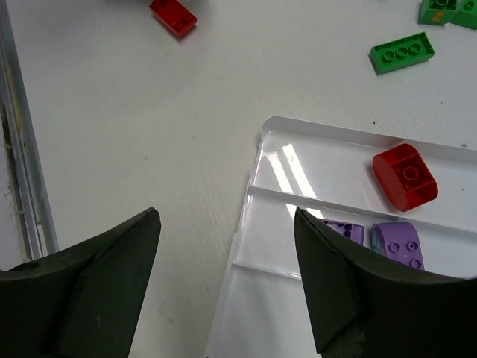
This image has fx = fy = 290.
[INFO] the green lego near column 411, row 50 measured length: 6.7 cm.
